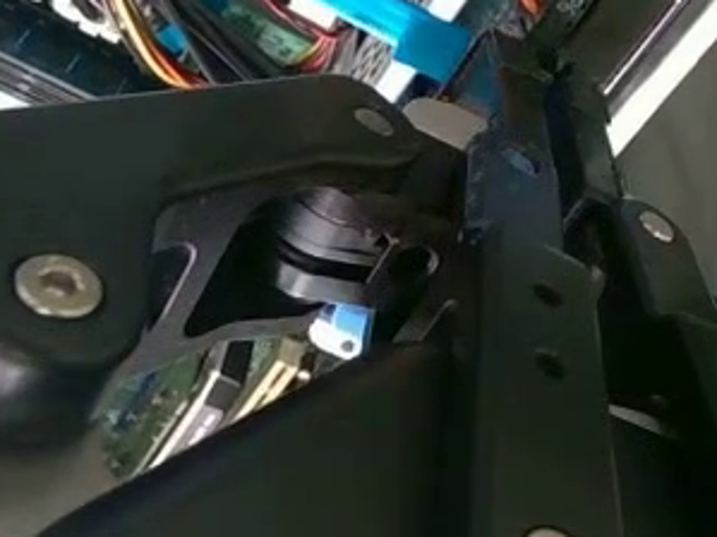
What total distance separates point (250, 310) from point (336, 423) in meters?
0.04

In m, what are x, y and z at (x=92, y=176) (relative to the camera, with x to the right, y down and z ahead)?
(-0.023, -0.008, 0.085)

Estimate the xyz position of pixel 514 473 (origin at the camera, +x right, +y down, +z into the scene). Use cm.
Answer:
(1.1, 1.5, 7.1)

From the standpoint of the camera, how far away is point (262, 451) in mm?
74

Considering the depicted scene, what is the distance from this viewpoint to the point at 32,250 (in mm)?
76

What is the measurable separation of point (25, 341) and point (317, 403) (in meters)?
0.02

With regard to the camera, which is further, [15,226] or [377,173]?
[377,173]

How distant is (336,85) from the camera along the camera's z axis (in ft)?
0.37

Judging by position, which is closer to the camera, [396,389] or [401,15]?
[396,389]

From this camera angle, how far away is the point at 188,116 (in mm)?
96

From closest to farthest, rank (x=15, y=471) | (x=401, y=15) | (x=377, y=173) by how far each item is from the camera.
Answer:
(x=15, y=471) < (x=377, y=173) < (x=401, y=15)

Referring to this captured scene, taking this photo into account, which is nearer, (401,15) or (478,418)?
(478,418)

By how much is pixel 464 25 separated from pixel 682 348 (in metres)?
0.09

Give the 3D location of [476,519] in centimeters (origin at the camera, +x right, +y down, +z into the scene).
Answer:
(0.8, 1.7, 6.6)

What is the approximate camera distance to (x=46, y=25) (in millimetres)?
305

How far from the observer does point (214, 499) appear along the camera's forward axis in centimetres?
6.9

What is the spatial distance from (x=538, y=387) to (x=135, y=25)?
0.696ft

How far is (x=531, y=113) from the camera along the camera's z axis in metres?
0.13

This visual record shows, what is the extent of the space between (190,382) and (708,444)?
26.8cm

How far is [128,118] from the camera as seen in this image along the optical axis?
92 millimetres

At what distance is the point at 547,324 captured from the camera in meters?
0.09

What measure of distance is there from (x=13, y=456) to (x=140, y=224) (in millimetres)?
21

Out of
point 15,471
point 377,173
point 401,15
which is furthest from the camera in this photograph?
point 401,15
